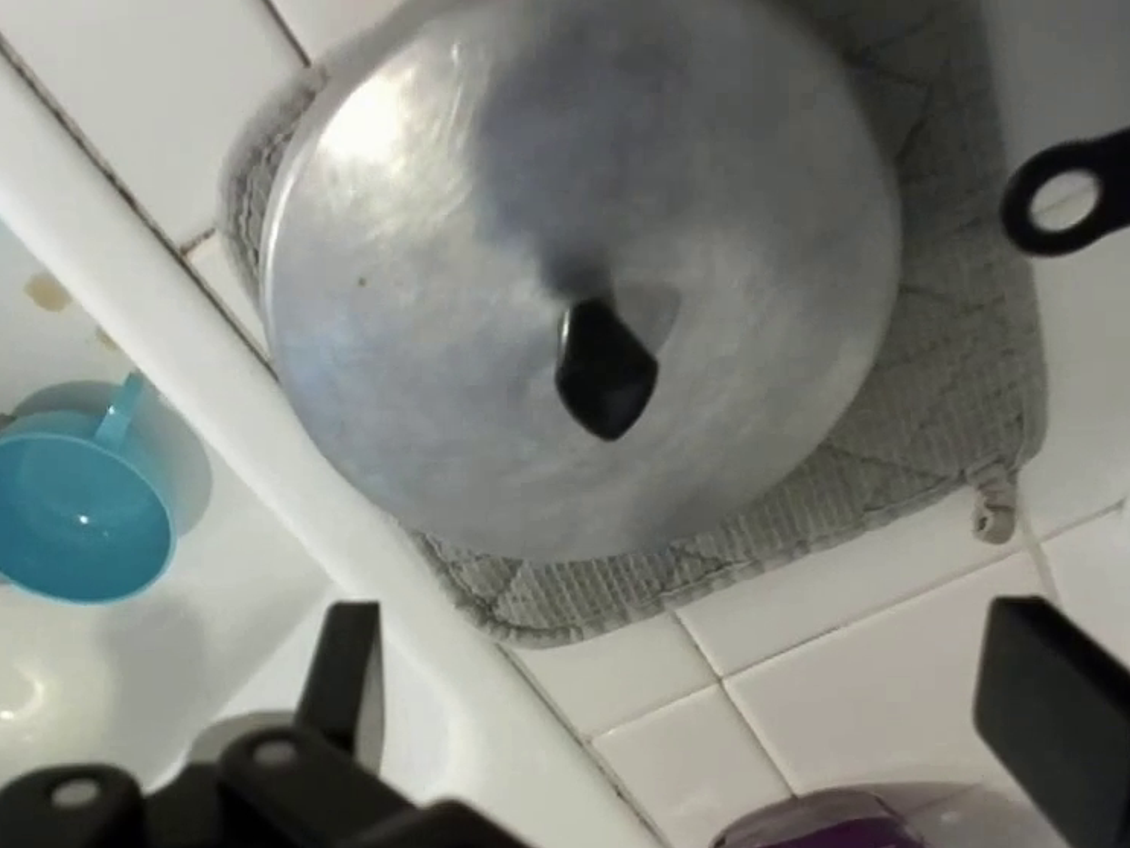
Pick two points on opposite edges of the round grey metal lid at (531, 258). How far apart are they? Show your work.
Real size ≈ 14.6 cm
Edges: (263, 279), (898, 230)
Size in pixels = √((898 − 263)² + (279 − 230)²) = 637 px
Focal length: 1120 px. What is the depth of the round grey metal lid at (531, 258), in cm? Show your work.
Distance from the camera = focal length × real size ÷ size in pixels = 1120 × 14.6 ÷ 637 = 25.7 cm
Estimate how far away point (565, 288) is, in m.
0.25
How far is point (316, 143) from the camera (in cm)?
23.7
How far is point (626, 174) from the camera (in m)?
0.24
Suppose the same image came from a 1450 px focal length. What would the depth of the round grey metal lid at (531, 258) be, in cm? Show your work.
Distance from the camera = focal length × real size ÷ size in pixels = 1450 × 14.6 ÷ 637 = 33.2 cm
